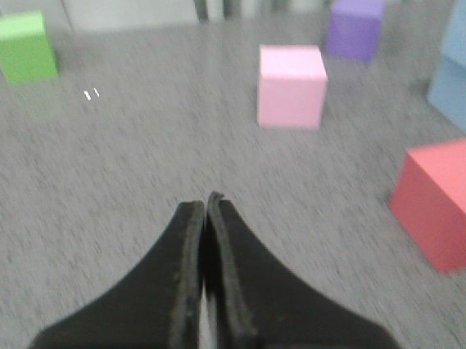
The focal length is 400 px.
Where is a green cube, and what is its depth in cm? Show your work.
Location: (22, 47)
Edges: (15, 14), (30, 81)
Span in pixels = sqrt((30 - 15)^2 + (81 - 14)^2) = 69 px
Physical span: about 8.8 cm
Distance from the camera = focal length * physical span / span in pixels = 400 * 8.8 / 69 = 51.0 cm
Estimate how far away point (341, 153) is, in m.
0.387
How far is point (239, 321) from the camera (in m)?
0.063
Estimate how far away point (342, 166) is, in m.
0.371
